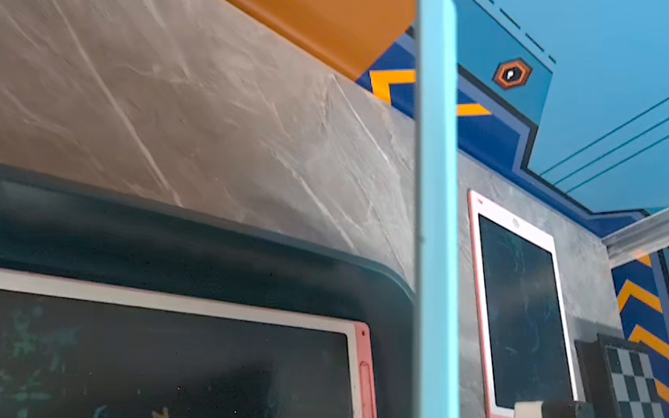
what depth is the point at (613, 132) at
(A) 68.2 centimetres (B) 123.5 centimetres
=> (A)
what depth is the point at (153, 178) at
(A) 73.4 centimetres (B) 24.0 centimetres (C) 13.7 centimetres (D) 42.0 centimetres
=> (D)
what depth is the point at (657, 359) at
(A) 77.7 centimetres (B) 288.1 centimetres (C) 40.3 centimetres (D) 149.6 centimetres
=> (A)
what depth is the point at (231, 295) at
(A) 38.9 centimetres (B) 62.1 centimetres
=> (A)
